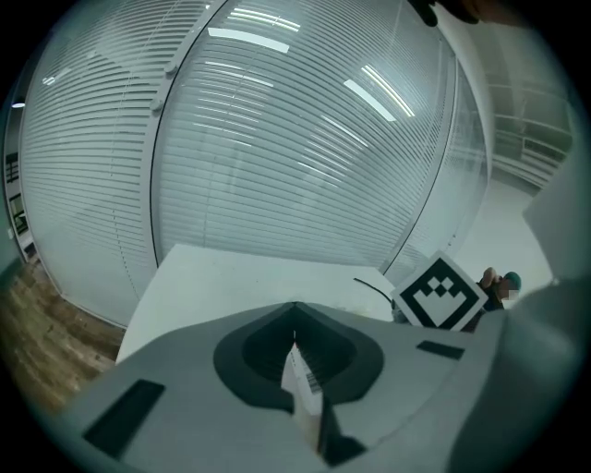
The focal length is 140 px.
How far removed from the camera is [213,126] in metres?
0.245

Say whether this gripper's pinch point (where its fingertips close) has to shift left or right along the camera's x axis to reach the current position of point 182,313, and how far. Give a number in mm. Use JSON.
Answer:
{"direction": "left", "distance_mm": 193}

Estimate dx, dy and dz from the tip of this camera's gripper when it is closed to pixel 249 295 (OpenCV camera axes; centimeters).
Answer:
(-9.9, 7.0, 16.1)

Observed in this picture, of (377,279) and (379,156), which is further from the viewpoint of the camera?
(377,279)

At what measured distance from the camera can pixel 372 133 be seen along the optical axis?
1.129 ft

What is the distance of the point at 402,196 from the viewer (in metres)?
0.501

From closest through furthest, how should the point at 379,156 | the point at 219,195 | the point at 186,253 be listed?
1. the point at 186,253
2. the point at 219,195
3. the point at 379,156

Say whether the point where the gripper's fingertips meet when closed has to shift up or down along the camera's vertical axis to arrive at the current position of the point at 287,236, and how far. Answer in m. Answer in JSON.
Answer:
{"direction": "up", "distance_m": 0.056}

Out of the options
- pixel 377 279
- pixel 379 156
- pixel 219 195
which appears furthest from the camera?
pixel 377 279

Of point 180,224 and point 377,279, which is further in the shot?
point 377,279

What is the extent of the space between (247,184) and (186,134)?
20.1 cm

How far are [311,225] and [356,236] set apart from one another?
0.711 feet

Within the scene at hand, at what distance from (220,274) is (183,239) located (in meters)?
0.198

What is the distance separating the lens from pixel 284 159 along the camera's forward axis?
332 mm

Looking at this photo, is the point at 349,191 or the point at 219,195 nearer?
the point at 219,195

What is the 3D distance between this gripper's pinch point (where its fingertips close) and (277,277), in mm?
249

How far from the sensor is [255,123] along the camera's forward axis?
269mm

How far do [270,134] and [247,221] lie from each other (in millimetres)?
240

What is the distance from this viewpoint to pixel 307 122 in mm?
297

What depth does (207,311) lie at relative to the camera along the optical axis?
0.660 ft

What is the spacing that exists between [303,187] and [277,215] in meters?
0.112

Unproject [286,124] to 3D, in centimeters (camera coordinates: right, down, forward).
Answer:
(-1.6, -28.1, 28.8)

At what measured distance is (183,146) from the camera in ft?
0.802

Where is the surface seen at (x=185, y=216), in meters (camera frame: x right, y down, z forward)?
(-0.303, -0.057, 0.328)

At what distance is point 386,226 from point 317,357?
650 mm

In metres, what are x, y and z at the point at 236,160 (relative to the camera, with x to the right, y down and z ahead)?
(-0.140, -0.190, 0.302)

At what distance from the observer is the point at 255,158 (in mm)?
312
